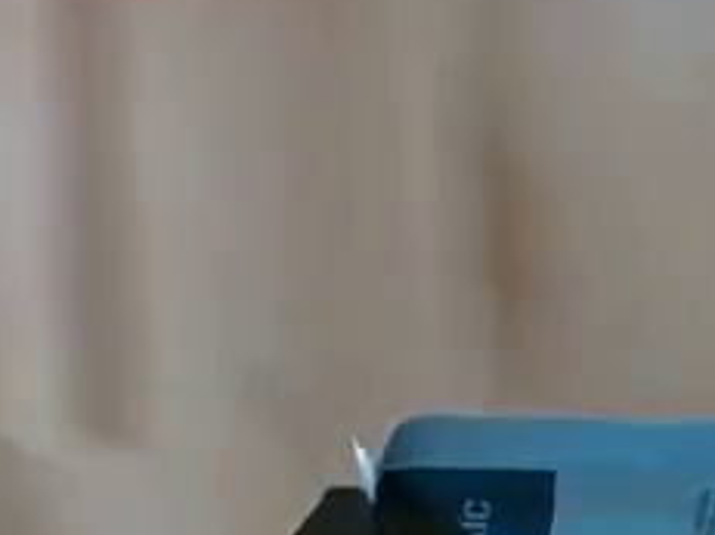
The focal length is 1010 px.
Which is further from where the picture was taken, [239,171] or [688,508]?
[239,171]

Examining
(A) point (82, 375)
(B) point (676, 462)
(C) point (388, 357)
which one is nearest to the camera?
(B) point (676, 462)

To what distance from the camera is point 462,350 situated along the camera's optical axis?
20.6 centimetres

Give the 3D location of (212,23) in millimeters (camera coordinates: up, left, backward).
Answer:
(57, 34, -240)

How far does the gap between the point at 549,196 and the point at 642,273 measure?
0.93 inches

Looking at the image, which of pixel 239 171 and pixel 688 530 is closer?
pixel 688 530

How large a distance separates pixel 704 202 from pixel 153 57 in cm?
13.2

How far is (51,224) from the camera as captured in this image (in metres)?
0.256

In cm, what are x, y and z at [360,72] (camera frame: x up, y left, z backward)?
(4.2, 0.0, -22.2)

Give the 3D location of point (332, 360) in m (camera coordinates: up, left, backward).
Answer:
(-0.021, 0.006, -0.219)

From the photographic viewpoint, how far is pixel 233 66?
236 mm

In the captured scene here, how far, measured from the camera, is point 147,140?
0.245m

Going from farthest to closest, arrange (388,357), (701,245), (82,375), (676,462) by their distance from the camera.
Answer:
1. (82,375)
2. (388,357)
3. (701,245)
4. (676,462)

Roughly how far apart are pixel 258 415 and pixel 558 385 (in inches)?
2.70

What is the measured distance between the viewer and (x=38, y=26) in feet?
0.862

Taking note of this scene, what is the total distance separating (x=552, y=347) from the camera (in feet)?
0.652

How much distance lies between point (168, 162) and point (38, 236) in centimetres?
4.4

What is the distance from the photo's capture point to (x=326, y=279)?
0.221 metres

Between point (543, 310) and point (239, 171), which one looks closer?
point (543, 310)

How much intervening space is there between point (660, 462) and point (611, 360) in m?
0.091

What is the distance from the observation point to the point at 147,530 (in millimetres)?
236

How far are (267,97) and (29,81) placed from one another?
0.073 meters

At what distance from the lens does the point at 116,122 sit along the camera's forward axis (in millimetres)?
250
